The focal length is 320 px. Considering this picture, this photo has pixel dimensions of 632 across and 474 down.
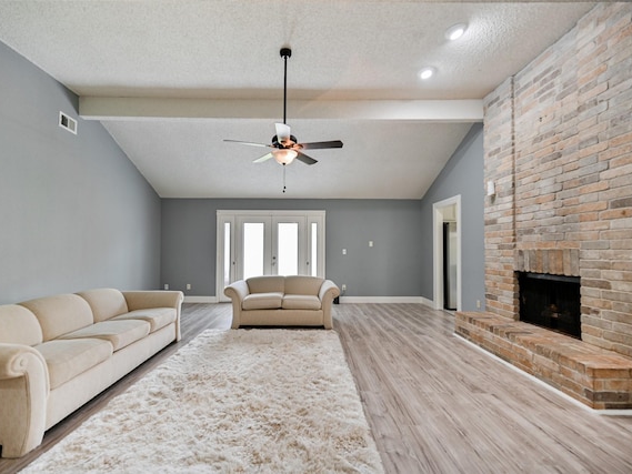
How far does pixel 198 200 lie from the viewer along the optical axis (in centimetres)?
719

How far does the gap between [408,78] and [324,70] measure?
3.37ft

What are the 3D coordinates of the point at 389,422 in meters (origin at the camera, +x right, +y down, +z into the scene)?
(0.50, 1.28, 2.20)

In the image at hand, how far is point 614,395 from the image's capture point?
2398 millimetres

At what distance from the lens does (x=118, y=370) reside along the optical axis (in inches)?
109

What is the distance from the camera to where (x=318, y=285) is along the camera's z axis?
5411 millimetres

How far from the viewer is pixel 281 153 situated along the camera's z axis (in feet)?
10.9

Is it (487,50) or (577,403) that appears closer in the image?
(577,403)

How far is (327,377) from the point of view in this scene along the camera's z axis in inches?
113

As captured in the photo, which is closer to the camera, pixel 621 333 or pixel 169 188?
pixel 621 333

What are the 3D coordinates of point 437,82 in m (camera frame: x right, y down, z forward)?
(1.50, -1.92, 4.00)

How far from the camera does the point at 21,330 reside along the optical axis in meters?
2.50

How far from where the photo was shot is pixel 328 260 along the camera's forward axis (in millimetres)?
7262

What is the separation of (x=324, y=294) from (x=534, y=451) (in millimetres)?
3053

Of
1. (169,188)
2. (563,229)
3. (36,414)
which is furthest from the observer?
(169,188)

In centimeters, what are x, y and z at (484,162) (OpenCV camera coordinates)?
(237, -105, 457)

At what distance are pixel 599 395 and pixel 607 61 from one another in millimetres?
2692

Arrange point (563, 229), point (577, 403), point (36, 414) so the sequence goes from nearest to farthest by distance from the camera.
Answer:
point (36, 414) < point (577, 403) < point (563, 229)

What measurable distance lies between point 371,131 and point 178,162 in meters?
3.62

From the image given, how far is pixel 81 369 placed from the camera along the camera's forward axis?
2.26m

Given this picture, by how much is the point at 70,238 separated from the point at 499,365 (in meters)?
5.37

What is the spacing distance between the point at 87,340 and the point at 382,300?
230 inches

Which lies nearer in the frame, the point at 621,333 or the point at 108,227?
the point at 621,333
